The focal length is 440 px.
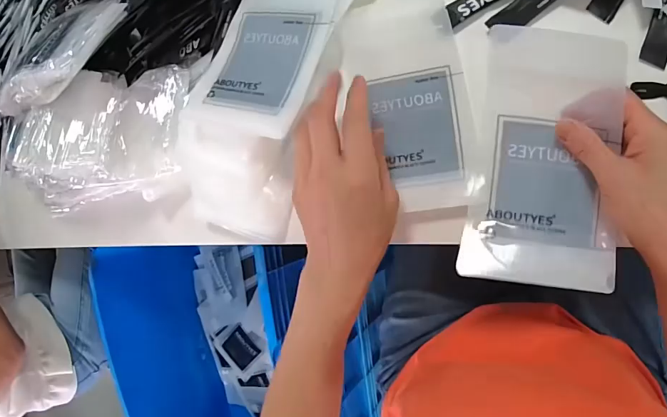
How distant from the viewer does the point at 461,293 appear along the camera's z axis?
49.6 centimetres

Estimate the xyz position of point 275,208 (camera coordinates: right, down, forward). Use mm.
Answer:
(-57, 0, 431)

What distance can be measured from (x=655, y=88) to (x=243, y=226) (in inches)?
16.48

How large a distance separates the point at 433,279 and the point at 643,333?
25.8 centimetres

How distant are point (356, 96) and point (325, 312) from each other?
0.576 ft

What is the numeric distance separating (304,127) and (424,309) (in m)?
0.287

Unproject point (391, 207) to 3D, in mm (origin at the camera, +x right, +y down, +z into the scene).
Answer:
(46, -1, 345)

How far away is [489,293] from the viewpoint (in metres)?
0.483

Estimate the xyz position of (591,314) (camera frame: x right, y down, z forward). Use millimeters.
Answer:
(272, 110, 397)

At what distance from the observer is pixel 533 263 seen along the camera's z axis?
30.0cm

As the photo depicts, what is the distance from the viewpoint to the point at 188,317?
0.985 m

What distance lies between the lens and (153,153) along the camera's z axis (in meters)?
0.458

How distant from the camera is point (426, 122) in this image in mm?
380

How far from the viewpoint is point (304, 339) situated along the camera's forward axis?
1.162ft

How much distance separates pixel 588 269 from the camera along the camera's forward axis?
0.282 m

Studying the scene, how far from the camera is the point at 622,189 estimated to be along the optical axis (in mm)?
253

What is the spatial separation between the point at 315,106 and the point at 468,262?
0.563 ft
